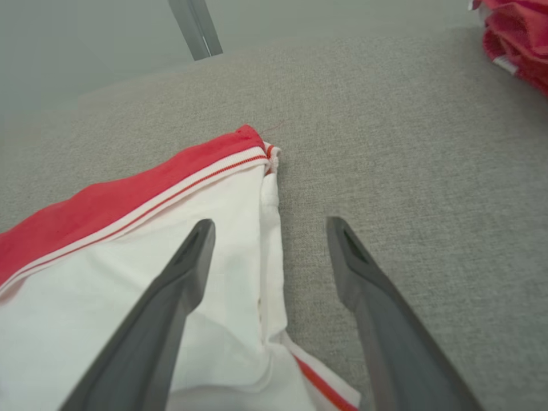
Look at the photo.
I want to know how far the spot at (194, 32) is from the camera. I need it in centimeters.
Estimated at 61.9 cm.
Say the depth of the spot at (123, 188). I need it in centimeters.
Somewhere near 18.5 cm.
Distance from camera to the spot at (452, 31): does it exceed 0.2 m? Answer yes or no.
yes
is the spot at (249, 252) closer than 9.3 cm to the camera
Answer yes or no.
no
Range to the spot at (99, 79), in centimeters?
About 68.2 cm from the camera.
